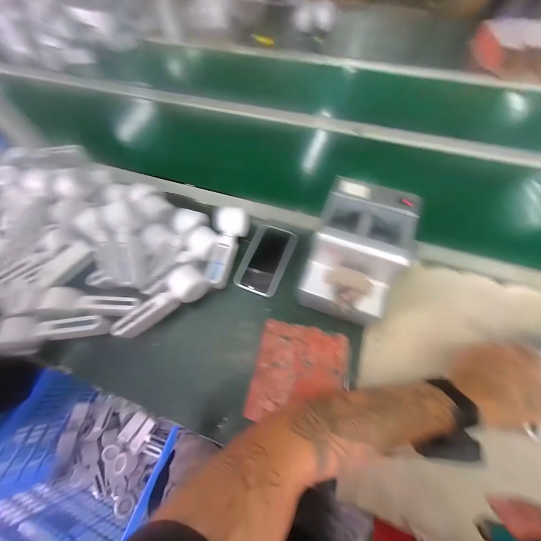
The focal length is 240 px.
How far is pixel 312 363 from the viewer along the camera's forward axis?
361 mm

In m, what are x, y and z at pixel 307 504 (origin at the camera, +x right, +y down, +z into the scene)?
(0.061, 0.386, 0.397)

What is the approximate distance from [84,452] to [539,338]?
1195mm

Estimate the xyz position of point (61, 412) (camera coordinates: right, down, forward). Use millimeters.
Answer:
(-696, 471, 798)

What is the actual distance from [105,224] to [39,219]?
19.6 cm

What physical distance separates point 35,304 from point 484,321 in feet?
2.494

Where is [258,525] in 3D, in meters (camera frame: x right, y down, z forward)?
(-0.008, 0.185, 0.174)

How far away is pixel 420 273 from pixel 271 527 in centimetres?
45.2

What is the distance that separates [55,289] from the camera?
1.363 ft

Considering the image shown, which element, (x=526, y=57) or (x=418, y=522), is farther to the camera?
(x=526, y=57)

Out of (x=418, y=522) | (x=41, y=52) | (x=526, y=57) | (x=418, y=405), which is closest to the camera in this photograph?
(x=418, y=405)

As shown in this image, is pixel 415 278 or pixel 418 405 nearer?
pixel 418 405

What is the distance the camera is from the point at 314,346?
371 millimetres

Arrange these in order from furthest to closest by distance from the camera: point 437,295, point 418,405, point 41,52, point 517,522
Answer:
point 41,52, point 437,295, point 418,405, point 517,522

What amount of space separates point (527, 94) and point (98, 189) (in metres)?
1.337

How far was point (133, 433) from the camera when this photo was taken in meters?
0.810

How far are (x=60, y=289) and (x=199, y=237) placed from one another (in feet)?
0.831

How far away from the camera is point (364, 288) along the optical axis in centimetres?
36.2

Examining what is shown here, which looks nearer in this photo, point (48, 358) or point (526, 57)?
point (48, 358)

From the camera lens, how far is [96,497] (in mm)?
770

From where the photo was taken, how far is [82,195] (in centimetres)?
48.6

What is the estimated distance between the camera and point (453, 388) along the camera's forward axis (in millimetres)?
302

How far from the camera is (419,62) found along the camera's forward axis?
50.93 inches
